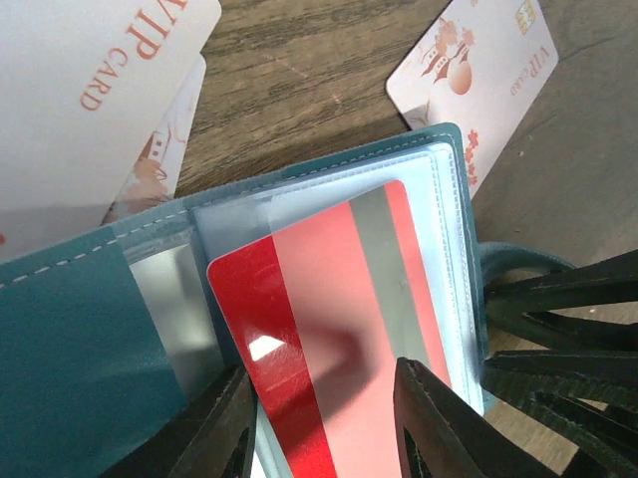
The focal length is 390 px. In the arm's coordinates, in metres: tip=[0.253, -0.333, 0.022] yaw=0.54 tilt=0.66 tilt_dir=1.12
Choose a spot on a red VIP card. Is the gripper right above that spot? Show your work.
Red VIP card: pixel (324, 299)
Going straight down, the gripper lands at: (325, 384)
Gap right in the image ≈ 0.000 m
Gap up in the image ≈ 0.021 m
Image right, in the arm's axes = (cos(yaw), sin(yaw)) = (cos(0.54), sin(0.54)) = (0.858, 0.514)
Image up, in the arm's axes = (-sin(yaw), cos(yaw)) = (-0.514, 0.858)
Move = gap right · image right + gap up · image up = 0.000 · (0.858, 0.514) + 0.021 · (-0.514, 0.858) = (-0.011, 0.018) m
Target = tip + move = (0.253, -0.333) + (-0.011, 0.018) = (0.242, -0.315) m
Length of the move = √((-0.011)² + 0.018²) = 0.021 m
Lined up (within 0.02 m)? 0.021 ≥ 0.02, so no
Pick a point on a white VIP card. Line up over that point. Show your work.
White VIP card: pixel (475, 74)
Going straight down, the gripper lands at: (325, 384)
Gap right in the image ≈ 0.072 m
Gap up in the image ≈ 0.089 m
Image right, in the arm's axes = (cos(yaw), sin(yaw)) = (cos(0.54), sin(0.54)) = (0.858, 0.514)
Image up, in the arm's axes = (-sin(yaw), cos(yaw)) = (-0.514, 0.858)
Move = gap right · image right + gap up · image up = 0.072 · (0.858, 0.514) + 0.089 · (-0.514, 0.858) = (0.016, 0.113) m
Target = tip + move = (0.253, -0.333) + (0.016, 0.113) = (0.269, -0.220) m
Length of the move = √(0.016² + 0.113²) = 0.114 m
Lined up before the move (within 0.02 m)? 0.114 ≥ 0.02, so no
